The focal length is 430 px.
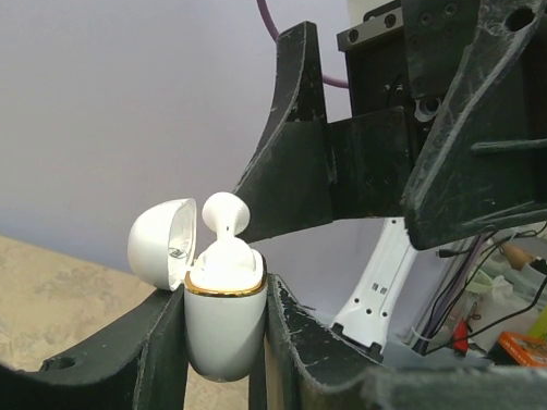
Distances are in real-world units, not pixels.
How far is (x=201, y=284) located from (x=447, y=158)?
0.240 feet

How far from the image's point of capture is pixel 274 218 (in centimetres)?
18.1

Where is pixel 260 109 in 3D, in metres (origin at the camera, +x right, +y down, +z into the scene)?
(-0.021, -0.153, 0.683)

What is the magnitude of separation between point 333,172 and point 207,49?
19.87 inches

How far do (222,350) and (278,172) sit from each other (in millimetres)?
94

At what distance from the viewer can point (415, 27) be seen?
18.3cm

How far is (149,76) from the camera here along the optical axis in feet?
2.169

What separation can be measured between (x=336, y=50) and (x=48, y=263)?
567 mm

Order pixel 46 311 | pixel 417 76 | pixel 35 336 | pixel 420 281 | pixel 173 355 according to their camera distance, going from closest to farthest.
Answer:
pixel 173 355 → pixel 417 76 → pixel 35 336 → pixel 46 311 → pixel 420 281

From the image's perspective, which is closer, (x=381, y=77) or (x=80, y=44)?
(x=381, y=77)

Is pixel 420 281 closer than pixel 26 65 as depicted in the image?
No

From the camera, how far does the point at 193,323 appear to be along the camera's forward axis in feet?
0.354

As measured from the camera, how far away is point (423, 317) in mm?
809

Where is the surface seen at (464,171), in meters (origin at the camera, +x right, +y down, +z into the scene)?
(0.053, -0.009, 0.121)

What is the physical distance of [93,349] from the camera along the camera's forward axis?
7.7cm

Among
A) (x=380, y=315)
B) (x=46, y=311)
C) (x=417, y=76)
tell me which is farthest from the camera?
(x=46, y=311)

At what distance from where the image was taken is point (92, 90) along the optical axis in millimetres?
666

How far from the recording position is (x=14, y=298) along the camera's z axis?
0.568 m

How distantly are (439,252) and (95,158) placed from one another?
62.0 centimetres

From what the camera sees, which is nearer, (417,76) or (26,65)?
(417,76)

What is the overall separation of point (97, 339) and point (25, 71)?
0.716m

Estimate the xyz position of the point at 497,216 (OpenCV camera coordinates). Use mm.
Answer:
(68, 4, 132)

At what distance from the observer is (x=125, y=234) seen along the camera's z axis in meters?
0.753
